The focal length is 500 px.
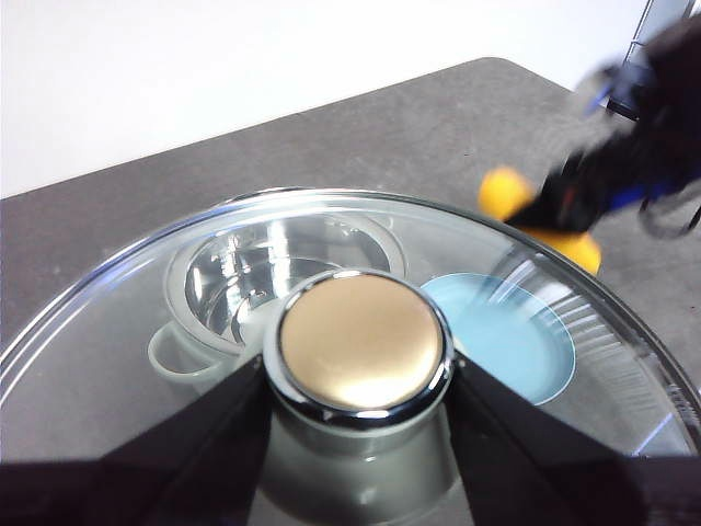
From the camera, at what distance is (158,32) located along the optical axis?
2.490 ft

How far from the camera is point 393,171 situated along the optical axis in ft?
2.753

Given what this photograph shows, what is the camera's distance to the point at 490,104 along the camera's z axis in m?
1.016

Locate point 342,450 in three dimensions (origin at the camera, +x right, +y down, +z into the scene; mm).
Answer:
(-3, 38, 102)

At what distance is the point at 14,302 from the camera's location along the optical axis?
61.3 centimetres

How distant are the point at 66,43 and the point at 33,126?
0.132 metres

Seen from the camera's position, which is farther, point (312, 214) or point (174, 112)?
point (174, 112)

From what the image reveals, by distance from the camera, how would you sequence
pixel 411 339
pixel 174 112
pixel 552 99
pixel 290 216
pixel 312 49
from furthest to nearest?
pixel 552 99 → pixel 312 49 → pixel 174 112 → pixel 290 216 → pixel 411 339

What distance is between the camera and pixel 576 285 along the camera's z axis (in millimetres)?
196

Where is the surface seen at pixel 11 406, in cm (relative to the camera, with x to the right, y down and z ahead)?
(-11.8, 4.8, 16.9)

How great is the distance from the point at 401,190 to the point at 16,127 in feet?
1.881

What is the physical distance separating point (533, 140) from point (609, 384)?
0.824 metres

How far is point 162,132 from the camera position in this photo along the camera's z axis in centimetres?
85.7

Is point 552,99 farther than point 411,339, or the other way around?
point 552,99

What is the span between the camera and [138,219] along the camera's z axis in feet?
2.395

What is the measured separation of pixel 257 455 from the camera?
111 millimetres

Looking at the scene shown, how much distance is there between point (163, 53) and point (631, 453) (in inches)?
32.71

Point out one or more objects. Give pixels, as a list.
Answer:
- steamer (278, 274)
- corn (504, 192)
- glass lid (144, 362)
